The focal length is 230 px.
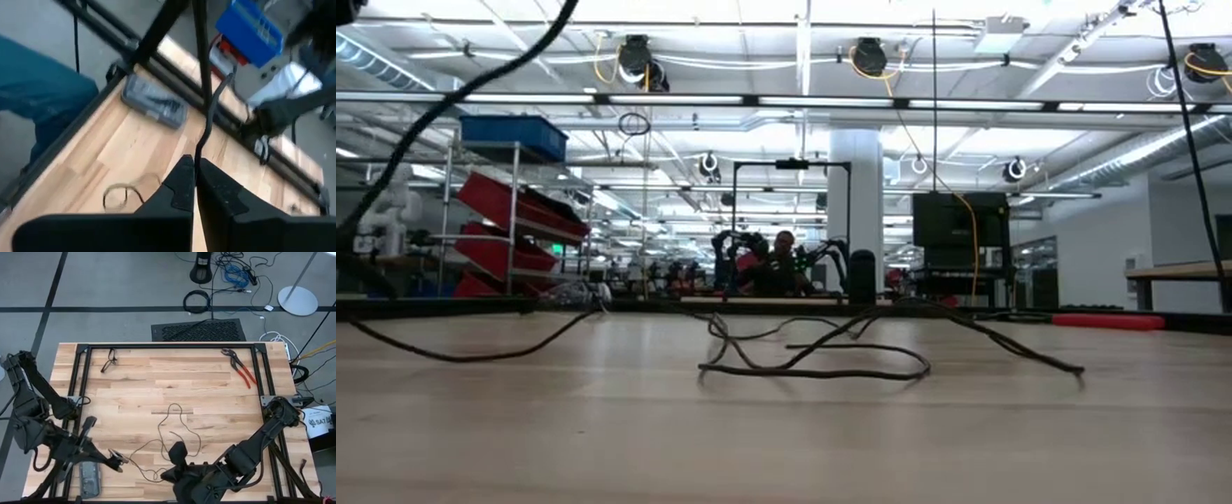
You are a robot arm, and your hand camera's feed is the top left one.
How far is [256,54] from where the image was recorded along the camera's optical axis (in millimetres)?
1834

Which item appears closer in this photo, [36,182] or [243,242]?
[243,242]

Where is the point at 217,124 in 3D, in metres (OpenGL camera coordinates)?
(0.134, 0.005, -0.614)

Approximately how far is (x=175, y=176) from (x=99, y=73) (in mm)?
1431

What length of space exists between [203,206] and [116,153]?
0.363m

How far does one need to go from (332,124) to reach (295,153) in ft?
10.218

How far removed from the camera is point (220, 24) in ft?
5.918

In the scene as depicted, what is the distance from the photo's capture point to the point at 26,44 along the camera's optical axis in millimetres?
1237

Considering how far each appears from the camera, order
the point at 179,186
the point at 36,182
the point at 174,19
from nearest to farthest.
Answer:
the point at 179,186 < the point at 36,182 < the point at 174,19

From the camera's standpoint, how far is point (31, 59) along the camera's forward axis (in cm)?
52.1

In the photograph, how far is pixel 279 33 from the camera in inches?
75.99

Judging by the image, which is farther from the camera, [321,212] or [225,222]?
[321,212]

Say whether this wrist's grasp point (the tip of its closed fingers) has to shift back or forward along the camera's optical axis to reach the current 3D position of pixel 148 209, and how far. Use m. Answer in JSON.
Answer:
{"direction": "back", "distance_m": 0.049}

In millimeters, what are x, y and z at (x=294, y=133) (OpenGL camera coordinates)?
(1424, -83, -2503)

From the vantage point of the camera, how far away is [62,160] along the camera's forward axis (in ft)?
1.231

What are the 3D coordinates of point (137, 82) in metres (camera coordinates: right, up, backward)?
(-0.067, 0.096, -0.501)

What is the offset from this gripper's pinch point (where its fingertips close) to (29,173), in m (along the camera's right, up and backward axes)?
(-0.221, -0.053, -0.232)

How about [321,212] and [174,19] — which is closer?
[174,19]

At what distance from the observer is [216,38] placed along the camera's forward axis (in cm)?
211.6

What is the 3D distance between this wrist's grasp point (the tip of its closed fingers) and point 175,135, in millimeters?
419

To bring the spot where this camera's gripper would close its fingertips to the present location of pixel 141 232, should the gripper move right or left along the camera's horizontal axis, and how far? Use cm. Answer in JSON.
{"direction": "left", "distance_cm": 1.8}

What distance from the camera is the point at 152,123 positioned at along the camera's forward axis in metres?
0.508

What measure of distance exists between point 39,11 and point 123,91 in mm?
1288

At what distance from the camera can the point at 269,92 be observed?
1.716 metres

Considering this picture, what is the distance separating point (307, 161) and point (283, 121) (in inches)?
14.88

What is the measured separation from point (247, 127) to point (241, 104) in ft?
0.473

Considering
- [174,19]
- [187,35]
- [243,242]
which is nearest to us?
[243,242]
